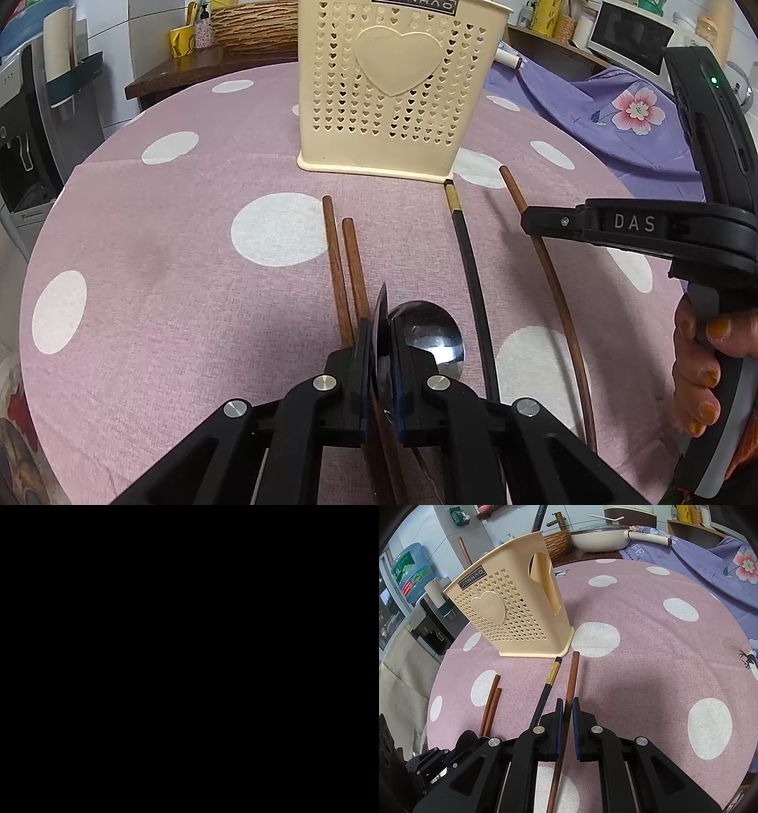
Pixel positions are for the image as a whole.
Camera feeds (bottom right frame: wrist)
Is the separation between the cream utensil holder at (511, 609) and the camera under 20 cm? Yes
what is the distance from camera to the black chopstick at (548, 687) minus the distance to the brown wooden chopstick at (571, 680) The black chopstick at (548, 687) is farther by 3.3 cm.
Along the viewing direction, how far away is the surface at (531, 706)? About 16.7 cm.
